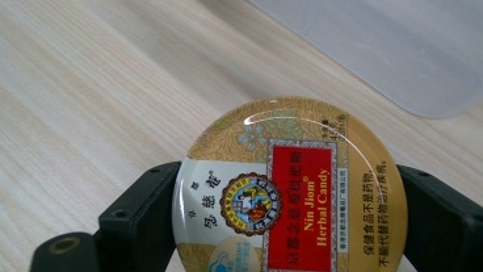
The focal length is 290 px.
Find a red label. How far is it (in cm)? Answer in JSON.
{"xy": [299, 246], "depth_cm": 7.6}
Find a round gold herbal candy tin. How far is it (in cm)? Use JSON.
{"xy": [289, 203], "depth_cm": 7.8}
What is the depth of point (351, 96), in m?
0.150
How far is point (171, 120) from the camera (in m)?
0.146
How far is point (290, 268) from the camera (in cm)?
7.5
